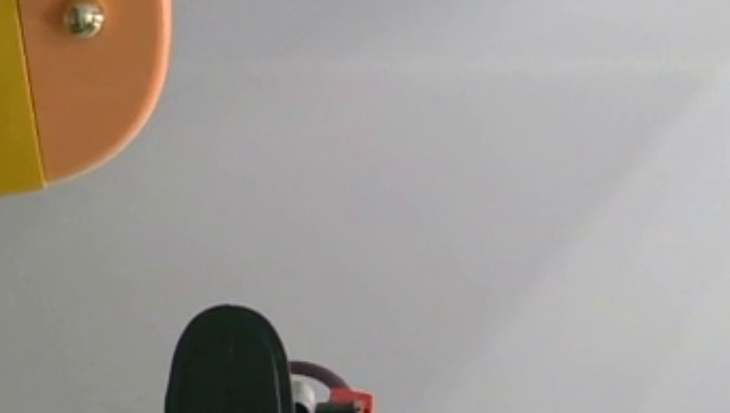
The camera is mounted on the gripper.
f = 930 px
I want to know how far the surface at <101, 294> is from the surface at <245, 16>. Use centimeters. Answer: 26.3 cm.
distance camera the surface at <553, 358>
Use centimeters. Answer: 82.4 cm.
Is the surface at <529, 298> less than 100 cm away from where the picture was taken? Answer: Yes.
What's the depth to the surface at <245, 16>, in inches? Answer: 31.4 in.
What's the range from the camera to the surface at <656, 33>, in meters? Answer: 0.849 m.
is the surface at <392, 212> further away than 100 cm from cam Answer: No.
